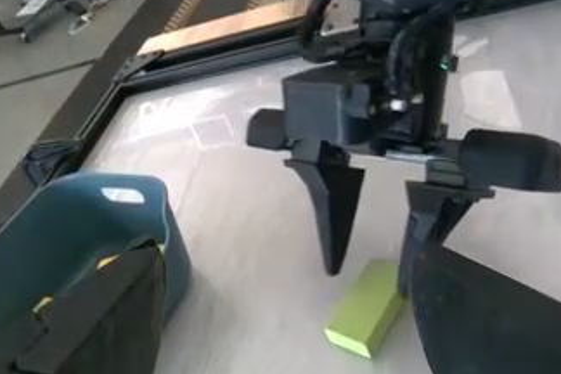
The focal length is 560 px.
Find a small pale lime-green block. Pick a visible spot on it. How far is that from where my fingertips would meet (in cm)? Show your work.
Where the fingertips would meet: pixel (290, 264), depth: about 11.0 cm
Small pale lime-green block: pixel (362, 317), depth: about 34.2 cm
Ahead = object depth - fingertip depth = 34.2 - 11.0 = 23.2 cm
Right of the fingertips: about 6.6 cm
Down from the fingertips: about 7.4 cm
Distance = sqrt(ahead^2 + right^2 + down^2) = sqrt(23.2^2 + 6.6^2 + 7.4^2) = 25.2 cm
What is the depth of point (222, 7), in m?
3.203
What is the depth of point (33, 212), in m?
0.473
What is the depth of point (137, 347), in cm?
8.5
